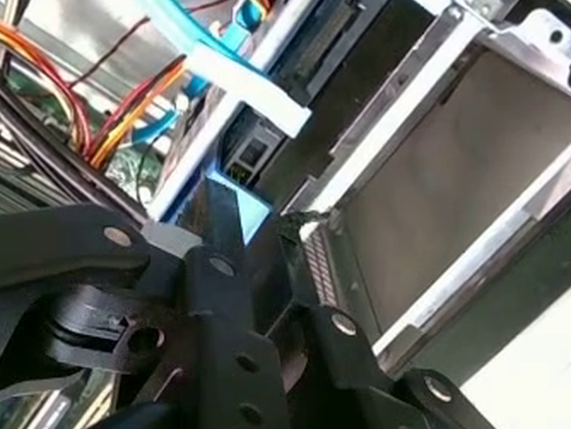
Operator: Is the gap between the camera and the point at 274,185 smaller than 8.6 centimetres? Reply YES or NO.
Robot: NO.
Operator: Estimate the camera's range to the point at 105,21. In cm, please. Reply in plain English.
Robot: The z-distance from the camera to the point at 105,21 is 32.7 centimetres.
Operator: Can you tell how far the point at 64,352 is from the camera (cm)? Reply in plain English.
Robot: The picture puts the point at 64,352 at a depth of 10.2 centimetres.
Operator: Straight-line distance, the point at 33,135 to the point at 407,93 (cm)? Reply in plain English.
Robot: The direct distance between the point at 33,135 and the point at 407,93 works out to 15.1 centimetres.
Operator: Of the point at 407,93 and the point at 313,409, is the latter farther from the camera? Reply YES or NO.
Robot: NO.
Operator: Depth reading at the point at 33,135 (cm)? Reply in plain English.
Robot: The point at 33,135 has a depth from the camera of 26.3 centimetres.
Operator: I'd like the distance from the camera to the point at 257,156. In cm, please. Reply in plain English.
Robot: Seen from the camera, the point at 257,156 lies at a depth of 19.9 centimetres.
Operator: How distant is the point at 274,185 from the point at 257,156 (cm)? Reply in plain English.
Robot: The real-world distance between the point at 257,156 and the point at 274,185 is approximately 1.0 centimetres.
